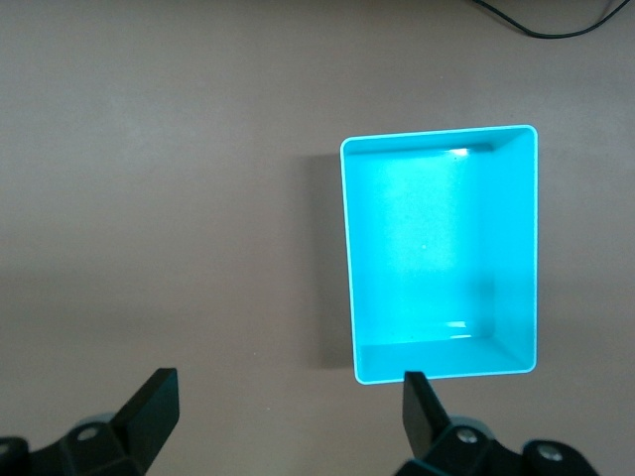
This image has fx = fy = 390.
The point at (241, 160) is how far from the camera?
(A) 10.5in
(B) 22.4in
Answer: (B)
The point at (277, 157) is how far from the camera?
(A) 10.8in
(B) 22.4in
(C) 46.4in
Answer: (B)
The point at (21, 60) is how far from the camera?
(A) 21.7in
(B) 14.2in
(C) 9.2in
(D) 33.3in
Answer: (A)
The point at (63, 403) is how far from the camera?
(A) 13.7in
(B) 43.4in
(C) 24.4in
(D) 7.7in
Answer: (C)
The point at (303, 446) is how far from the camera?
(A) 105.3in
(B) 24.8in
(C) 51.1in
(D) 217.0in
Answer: (B)
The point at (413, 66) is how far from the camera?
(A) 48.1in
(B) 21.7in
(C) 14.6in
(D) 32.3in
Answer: (B)
